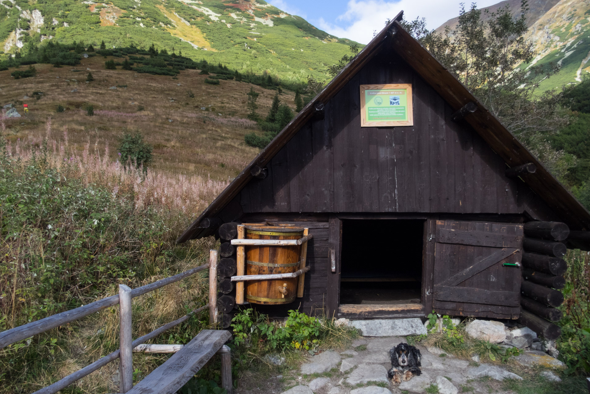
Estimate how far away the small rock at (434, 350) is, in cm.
501.2
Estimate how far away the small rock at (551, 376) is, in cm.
436.3
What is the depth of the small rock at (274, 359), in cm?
478.1
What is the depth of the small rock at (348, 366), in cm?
462.5
